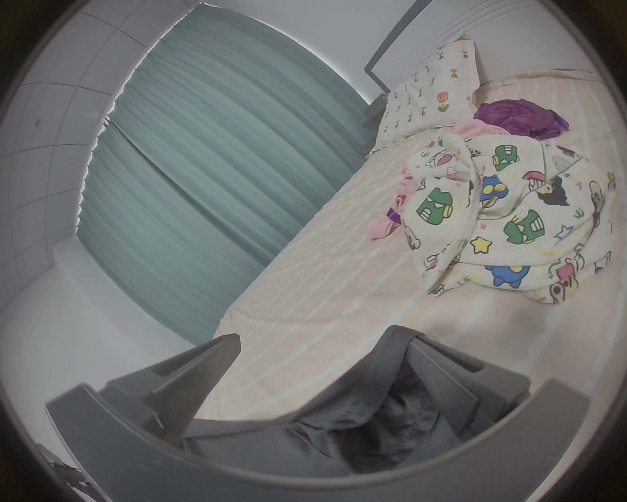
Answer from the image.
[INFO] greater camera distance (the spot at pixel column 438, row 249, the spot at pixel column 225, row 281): spot at pixel column 225, row 281
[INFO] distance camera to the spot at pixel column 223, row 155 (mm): 1150
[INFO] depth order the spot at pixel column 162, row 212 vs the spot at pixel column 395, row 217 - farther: spot at pixel column 162, row 212
